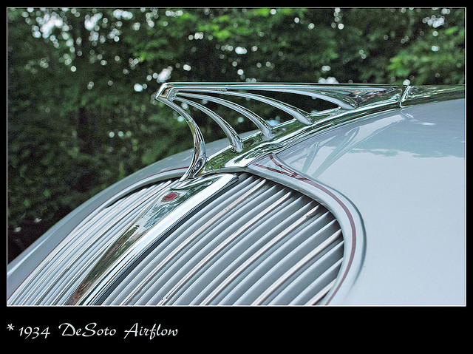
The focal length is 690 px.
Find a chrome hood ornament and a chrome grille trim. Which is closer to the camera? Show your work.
Chrome hood ornament: at (289, 129), depth ≈ 105.4 cm
Chrome grille trim: at (207, 253), depth ≈ 89.9 cm
Compare the depths: 89.9 < 105.4
Closer to the camera: chrome grille trim
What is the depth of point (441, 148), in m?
0.93
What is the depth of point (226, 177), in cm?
100.2
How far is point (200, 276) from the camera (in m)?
0.87
